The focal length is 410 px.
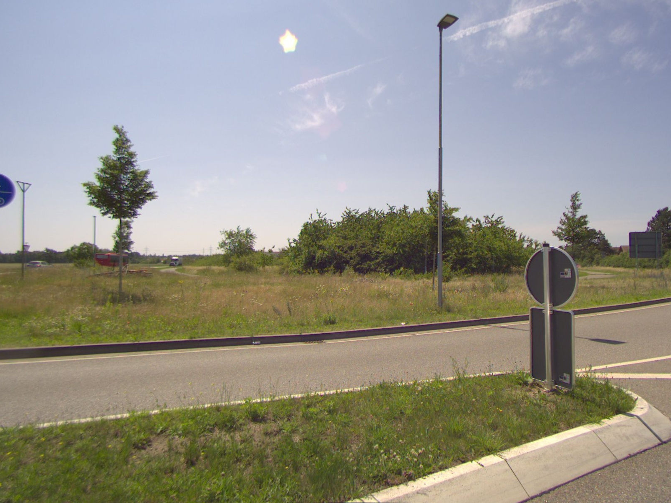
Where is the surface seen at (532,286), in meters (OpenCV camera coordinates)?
(2.09, 0.36, 4.25)

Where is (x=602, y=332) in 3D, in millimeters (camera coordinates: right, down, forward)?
(5608, 1629, 8332)

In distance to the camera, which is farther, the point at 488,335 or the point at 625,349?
the point at 488,335

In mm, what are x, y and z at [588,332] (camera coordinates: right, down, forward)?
(5351, 1640, 8395)

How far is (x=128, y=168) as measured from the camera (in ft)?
43.2

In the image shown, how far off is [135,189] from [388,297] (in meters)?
8.65

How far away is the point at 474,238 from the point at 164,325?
44.7m

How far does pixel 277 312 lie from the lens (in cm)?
1032

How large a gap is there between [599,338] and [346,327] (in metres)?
4.97

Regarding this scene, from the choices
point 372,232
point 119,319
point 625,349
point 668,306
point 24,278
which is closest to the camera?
point 625,349

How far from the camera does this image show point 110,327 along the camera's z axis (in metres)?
8.48

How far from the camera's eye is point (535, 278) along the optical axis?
13.8 ft

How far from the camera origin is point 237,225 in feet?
234

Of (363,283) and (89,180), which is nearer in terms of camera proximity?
(89,180)

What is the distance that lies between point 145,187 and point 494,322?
36.7ft

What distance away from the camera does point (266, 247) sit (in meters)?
57.8

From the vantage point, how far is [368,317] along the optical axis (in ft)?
31.9

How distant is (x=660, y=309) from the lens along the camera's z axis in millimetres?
11582

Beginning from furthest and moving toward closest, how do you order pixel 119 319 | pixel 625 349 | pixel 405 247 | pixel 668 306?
1. pixel 405 247
2. pixel 668 306
3. pixel 119 319
4. pixel 625 349

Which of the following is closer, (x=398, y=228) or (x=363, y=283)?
(x=363, y=283)

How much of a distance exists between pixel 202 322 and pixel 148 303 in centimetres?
249

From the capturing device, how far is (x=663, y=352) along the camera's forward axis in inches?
243

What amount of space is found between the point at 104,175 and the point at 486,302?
487 inches
